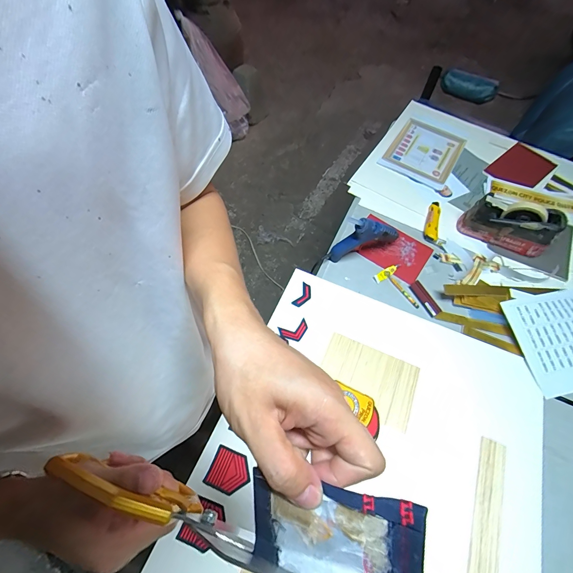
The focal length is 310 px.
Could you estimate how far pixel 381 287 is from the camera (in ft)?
2.45

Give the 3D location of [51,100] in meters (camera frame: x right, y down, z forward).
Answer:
(-0.124, -0.098, 0.163)

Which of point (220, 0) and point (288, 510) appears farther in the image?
point (220, 0)

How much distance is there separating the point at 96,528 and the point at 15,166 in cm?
24.3

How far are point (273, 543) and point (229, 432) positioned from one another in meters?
0.41

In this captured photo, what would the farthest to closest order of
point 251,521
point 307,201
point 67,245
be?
point 307,201 → point 251,521 → point 67,245

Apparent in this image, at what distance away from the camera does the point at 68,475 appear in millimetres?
219

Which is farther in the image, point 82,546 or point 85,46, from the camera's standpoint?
point 82,546

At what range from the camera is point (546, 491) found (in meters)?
0.57

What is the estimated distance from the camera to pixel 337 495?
0.17 m

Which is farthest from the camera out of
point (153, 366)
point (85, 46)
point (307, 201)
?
point (307, 201)

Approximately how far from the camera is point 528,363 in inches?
26.26

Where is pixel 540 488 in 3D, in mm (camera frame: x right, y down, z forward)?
(463, 367, 560)

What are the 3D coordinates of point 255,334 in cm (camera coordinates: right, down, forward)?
(-2.0, 3.2, 20.8)

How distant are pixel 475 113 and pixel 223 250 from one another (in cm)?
195.0

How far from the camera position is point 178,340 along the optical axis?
1.156ft

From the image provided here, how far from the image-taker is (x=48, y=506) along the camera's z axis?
0.23 metres

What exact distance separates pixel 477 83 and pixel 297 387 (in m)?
1.85

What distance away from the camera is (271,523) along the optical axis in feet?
0.63

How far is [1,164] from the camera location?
0.15 metres

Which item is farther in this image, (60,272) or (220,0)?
(220,0)

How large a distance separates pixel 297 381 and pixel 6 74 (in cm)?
21.1

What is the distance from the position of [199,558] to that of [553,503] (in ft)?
2.04
